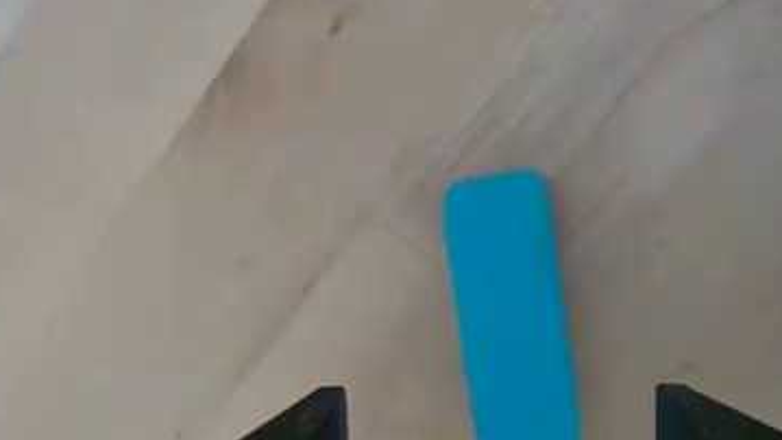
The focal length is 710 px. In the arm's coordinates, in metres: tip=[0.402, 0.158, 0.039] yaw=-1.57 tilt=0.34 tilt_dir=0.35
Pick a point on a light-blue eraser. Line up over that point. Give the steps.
Light-blue eraser: pixel (499, 234)
Spot straight below the gripper: (499, 379)
Gap right in the picture ≈ 0.000 m
Gap up in the picture ≈ 0.028 m
Picture right, in the arm's axes = (cos(yaw), sin(yaw)) = (cos(-1.57), sin(-1.57)) = (0.001, -1.000)
Picture up, in the arm's axes = (-sin(yaw), cos(yaw)) = (1.000, 0.001)
Move = gap right × picture right + gap up × picture up = 0.000 × (0.001, -1.000) + 0.028 × (1.000, 0.001) = (0.028, 0.000) m
Goal = tip + move = (0.402, 0.158) + (0.028, 0.000) = (0.430, 0.158) m
Length of the move = √(0.028² + 0.000²) = 0.028 m
Already lined up (within 0.02 m)? 0.028 ≥ 0.02, so no
